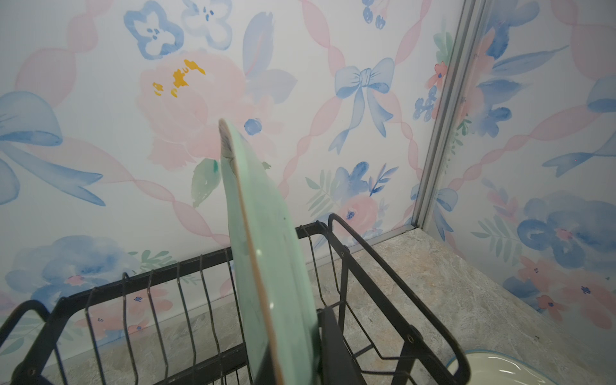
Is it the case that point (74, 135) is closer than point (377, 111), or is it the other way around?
point (74, 135)

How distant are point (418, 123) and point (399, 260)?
12.84 inches

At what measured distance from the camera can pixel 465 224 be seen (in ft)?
1.882

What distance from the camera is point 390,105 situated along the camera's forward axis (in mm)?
481

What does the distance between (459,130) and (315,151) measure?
0.381 metres

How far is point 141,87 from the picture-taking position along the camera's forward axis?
0.983 feet

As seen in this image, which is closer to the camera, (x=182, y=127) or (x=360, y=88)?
(x=182, y=127)

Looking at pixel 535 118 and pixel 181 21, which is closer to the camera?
pixel 181 21

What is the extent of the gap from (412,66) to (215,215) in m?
0.504

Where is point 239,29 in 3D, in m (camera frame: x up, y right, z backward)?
(0.232, -0.094, -0.318)

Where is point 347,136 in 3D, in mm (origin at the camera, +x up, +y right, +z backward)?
(125, 97, -470)

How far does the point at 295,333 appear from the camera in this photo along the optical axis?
0.069 metres

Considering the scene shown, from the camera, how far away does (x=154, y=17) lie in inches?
10.93

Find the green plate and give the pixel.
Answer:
[266, 233]

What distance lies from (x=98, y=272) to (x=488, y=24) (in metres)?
0.861

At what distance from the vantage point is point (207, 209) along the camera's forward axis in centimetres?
40.6

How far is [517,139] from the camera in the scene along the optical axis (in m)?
0.440

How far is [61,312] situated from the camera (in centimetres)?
18.5
